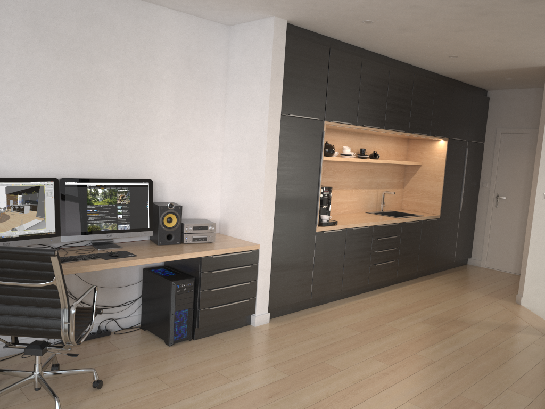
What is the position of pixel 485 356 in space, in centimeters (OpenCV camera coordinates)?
(177, 126, 392)

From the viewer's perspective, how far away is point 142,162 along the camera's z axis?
3944 millimetres

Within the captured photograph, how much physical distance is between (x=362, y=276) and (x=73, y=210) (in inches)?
127

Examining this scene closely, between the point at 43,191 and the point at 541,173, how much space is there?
500 cm

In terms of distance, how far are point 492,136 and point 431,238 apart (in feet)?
6.69

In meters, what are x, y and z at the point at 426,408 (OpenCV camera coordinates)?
(0.99, 1.31, 3.04)

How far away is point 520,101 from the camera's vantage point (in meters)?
6.85

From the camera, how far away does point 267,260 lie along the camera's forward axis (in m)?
4.27

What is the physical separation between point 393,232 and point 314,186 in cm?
162

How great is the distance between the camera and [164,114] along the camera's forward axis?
4029 millimetres

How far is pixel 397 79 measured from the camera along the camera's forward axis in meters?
5.36

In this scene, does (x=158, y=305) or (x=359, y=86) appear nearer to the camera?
(x=158, y=305)

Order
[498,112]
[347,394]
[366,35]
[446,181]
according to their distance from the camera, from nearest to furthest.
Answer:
[347,394] < [366,35] < [446,181] < [498,112]

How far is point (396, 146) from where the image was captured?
6.61 meters

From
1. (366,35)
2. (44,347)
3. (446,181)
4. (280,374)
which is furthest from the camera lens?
(446,181)

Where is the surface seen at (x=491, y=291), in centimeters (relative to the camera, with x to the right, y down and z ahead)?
(276, 110, 595)

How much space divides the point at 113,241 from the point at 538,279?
4.64 metres

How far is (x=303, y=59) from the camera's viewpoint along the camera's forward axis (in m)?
4.26

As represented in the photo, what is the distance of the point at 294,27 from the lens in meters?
4.21

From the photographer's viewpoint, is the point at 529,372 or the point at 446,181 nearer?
the point at 529,372

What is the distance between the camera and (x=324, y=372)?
344 cm

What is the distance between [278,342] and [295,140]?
5.86 feet

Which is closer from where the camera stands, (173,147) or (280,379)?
(280,379)
